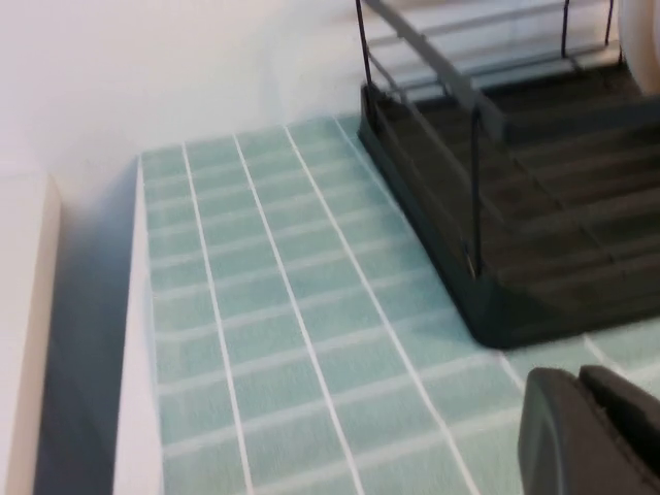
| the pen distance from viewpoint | no pen visible |
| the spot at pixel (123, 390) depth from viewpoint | 376 millimeters |
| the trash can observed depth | not found |
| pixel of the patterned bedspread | patterned bedspread not found |
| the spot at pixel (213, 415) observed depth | 353 millimeters |
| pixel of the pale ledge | (21, 309) |
